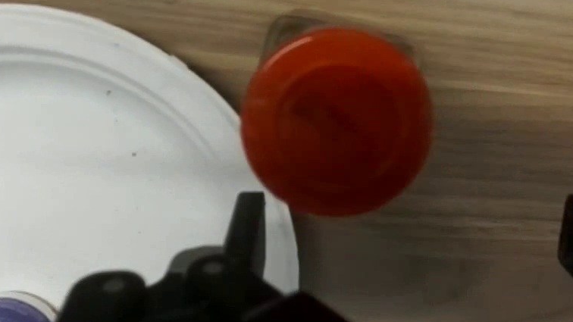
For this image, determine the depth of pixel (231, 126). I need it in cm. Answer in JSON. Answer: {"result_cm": 21.5}
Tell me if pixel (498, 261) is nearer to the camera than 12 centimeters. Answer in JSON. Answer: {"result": false}
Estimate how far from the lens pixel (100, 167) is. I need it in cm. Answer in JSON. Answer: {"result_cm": 24.1}
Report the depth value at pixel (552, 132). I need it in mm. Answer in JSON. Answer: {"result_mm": 229}
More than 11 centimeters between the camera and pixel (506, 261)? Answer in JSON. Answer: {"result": true}
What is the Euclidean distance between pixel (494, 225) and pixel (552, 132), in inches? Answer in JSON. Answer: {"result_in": 1.9}
